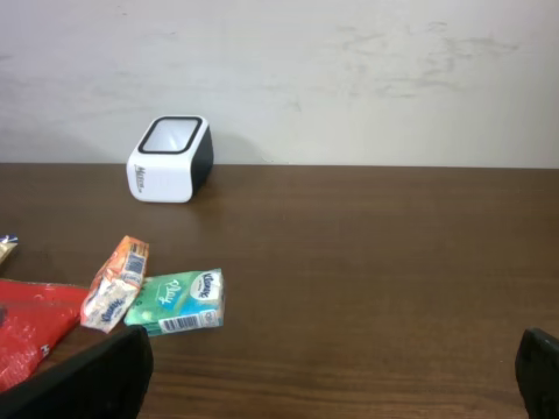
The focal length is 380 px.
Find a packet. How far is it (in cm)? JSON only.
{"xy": [178, 306], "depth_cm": 31.1}
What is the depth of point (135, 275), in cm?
31.8
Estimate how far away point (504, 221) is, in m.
0.472
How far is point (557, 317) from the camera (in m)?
0.330
